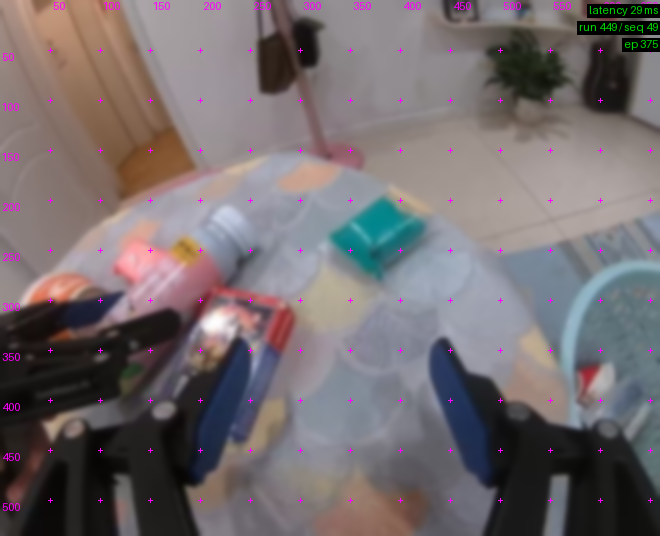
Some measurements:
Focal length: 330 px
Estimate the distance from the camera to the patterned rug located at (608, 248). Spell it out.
five hundred fifteen millimetres
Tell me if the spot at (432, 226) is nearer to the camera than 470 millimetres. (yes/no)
yes
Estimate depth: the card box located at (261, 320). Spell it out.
one hundred ninety-two millimetres
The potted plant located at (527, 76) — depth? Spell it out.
one thousand two hundred nine millimetres
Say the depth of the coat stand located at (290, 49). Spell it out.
one thousand sixty-eight millimetres
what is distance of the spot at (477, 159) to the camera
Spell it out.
one thousand three hundred sixty-two millimetres
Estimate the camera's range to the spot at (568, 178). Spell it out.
one thousand one hundred seventy-one millimetres
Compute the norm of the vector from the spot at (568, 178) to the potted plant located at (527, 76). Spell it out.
five hundred fifty millimetres
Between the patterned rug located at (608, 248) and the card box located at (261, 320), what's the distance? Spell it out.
seven hundred six millimetres
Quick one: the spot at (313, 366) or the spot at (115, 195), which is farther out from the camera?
the spot at (115, 195)
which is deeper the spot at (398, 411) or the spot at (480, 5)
the spot at (480, 5)
